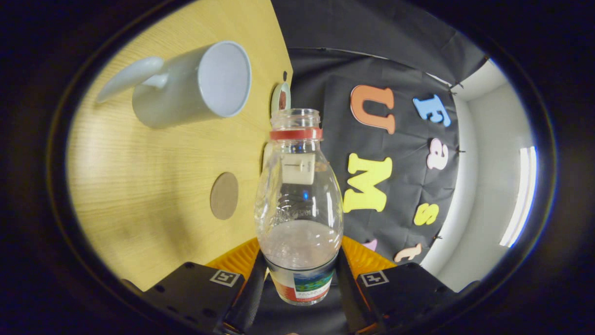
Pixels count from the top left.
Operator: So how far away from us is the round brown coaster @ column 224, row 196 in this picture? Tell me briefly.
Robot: 0.359m or so.
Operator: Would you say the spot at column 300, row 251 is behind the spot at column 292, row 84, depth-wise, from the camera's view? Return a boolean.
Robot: False
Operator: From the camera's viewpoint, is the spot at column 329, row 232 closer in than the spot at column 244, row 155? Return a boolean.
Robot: True
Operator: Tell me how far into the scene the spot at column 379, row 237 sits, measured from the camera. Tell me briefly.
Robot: Roughly 0.862m.
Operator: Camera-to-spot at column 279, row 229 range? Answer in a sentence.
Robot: The spot at column 279, row 229 sits about 0.091m away.
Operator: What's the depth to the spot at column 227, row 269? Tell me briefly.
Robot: Approximately 0.078m.
